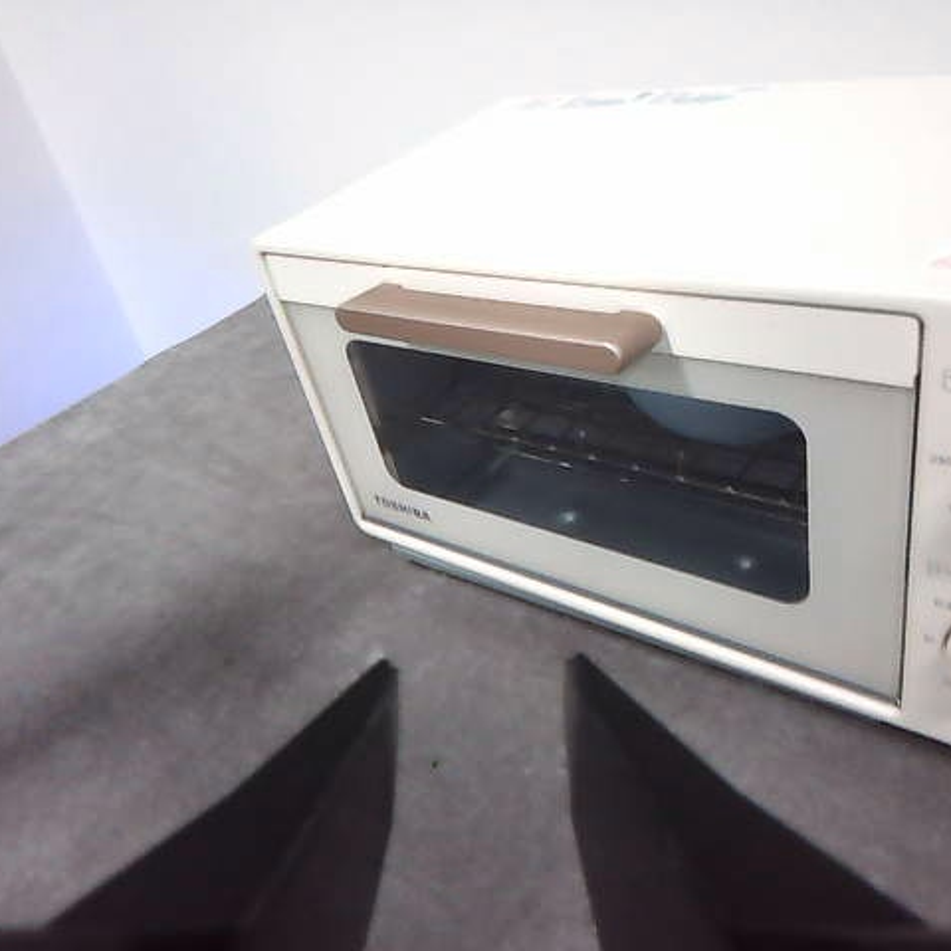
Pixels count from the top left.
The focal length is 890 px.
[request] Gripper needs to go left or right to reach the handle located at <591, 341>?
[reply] right
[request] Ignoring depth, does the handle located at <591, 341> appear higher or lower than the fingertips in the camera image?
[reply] higher
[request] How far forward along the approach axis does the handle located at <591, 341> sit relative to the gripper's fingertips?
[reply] about 17.7 cm
